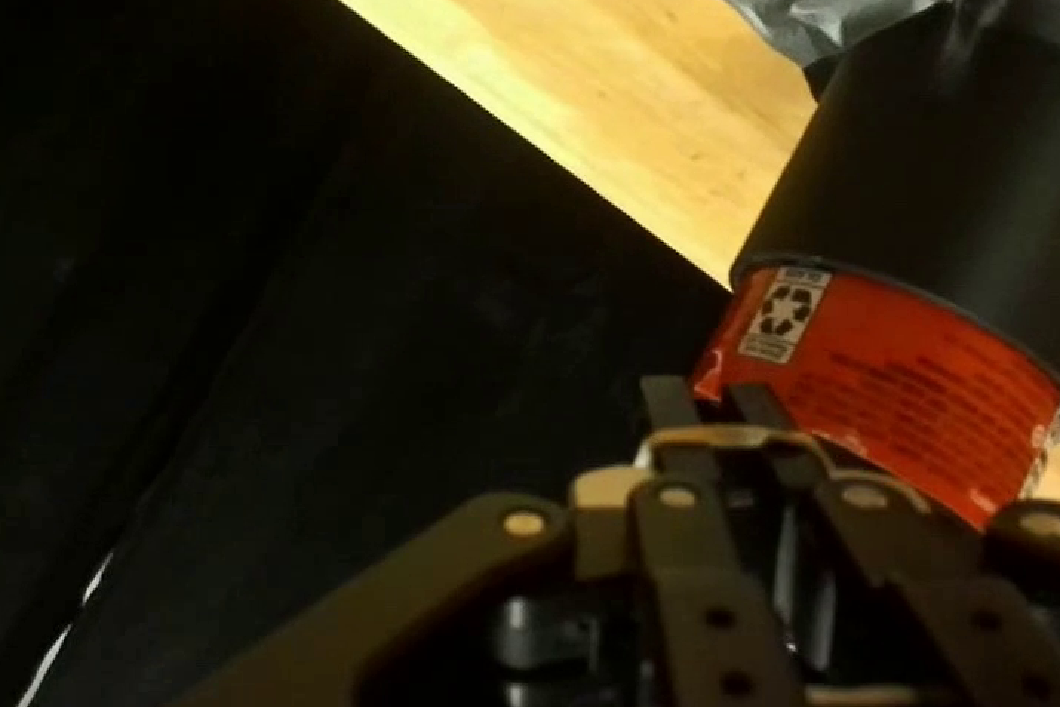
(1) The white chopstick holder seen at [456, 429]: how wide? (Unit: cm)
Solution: Not found.
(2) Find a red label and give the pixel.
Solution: [888, 387]
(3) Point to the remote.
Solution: Not in the image.
